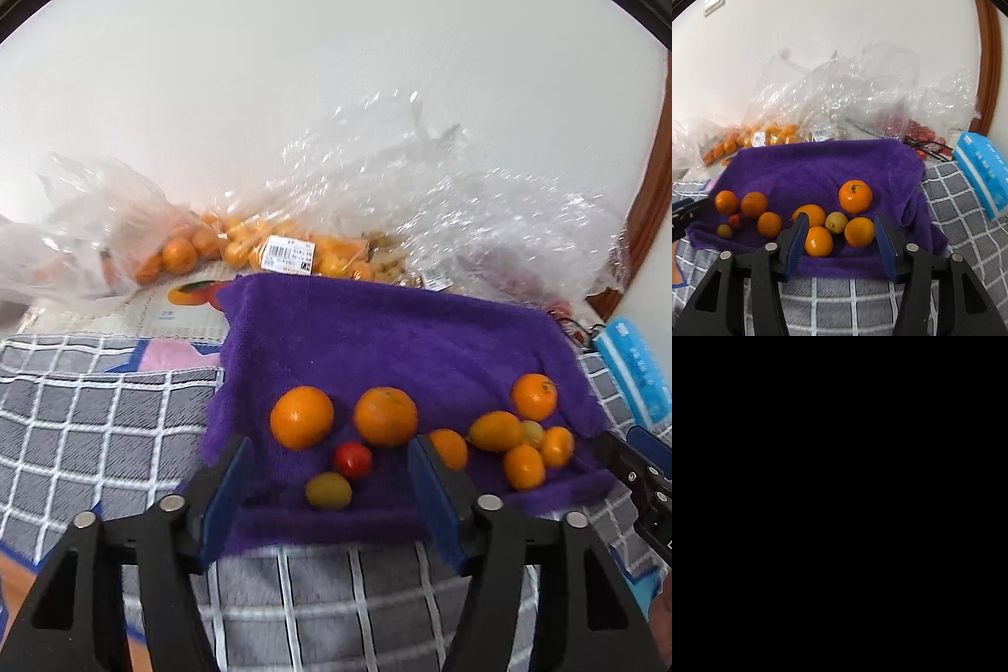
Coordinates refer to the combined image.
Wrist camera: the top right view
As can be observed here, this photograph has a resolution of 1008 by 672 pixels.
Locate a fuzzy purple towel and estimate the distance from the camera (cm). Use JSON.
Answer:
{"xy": [818, 165], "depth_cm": 28.1}

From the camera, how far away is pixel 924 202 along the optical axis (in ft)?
0.55

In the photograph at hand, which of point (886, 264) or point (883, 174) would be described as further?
point (883, 174)

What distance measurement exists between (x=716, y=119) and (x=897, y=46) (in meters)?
0.59

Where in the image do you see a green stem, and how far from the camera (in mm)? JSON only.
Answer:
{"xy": [853, 188], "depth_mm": 188}

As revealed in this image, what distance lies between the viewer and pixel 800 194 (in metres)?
0.24

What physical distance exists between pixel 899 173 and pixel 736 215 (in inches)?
9.73

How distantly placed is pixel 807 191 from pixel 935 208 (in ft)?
0.64

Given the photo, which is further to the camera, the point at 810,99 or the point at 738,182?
the point at 810,99

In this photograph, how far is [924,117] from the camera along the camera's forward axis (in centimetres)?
31.8

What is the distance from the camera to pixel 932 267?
6.0cm

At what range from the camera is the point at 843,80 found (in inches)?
9.92

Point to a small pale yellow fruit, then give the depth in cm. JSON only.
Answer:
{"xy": [836, 222], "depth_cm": 17.2}

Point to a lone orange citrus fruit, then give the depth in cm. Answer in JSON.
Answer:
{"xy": [769, 224], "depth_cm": 17.1}

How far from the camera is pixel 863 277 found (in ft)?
0.43

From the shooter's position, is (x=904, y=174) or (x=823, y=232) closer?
(x=823, y=232)

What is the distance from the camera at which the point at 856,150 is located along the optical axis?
0.28 m

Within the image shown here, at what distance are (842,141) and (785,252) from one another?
231 millimetres

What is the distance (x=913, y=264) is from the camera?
0.06 m

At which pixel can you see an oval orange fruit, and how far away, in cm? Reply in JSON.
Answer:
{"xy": [813, 215], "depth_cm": 17.6}

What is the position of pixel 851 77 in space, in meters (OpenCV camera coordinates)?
(0.020, -0.155, 0.241)

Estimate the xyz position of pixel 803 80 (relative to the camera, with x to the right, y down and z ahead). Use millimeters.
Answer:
(-82, -197, 314)
